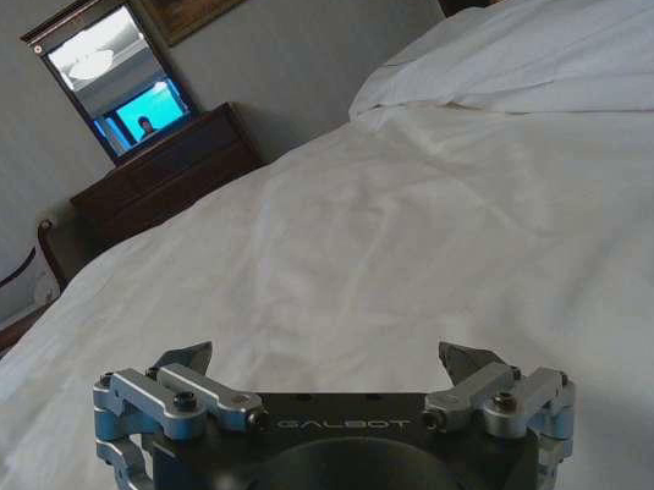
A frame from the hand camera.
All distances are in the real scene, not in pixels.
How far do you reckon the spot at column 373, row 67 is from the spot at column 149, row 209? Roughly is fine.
70 inches
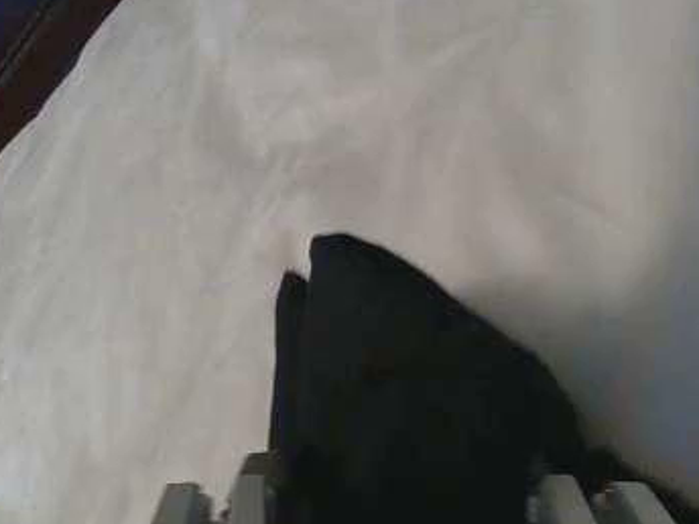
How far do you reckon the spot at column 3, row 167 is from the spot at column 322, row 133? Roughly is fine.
41 inches
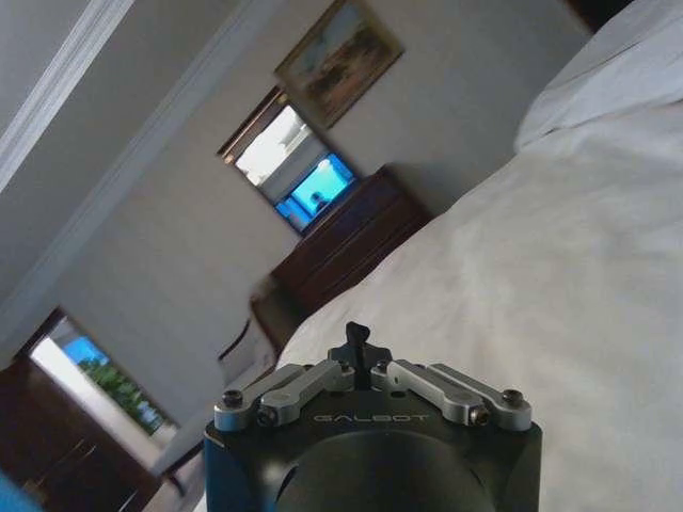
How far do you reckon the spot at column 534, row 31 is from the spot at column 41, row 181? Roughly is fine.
141 inches
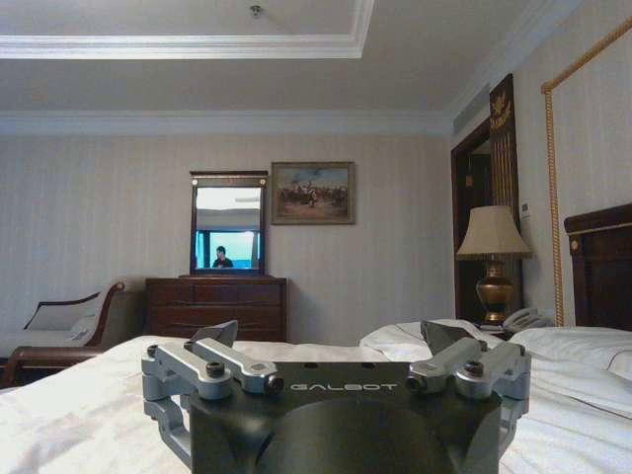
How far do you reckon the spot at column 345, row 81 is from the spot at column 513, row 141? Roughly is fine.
56 inches
